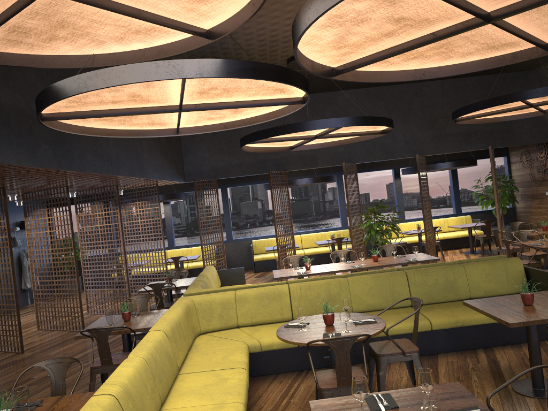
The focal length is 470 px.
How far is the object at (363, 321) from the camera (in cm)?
440.3
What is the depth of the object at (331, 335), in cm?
405.6
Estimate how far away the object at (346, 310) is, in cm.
453.6
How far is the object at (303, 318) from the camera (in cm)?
437.0
